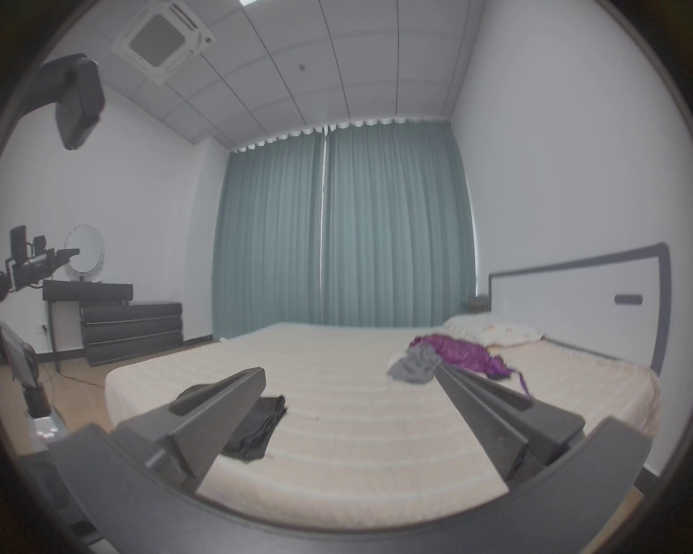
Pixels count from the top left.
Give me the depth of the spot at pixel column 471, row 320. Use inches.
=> Estimated at 46.4 inches.
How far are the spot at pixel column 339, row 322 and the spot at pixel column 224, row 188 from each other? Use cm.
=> Roughly 259.0 centimeters.
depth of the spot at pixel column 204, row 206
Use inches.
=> About 82.4 inches from the camera.
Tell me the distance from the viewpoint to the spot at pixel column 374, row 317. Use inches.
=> 75.4 inches or so.
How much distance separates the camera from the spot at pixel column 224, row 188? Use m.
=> It's roughly 2.375 meters from the lens.
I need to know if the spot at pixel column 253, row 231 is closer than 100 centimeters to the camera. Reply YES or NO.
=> NO
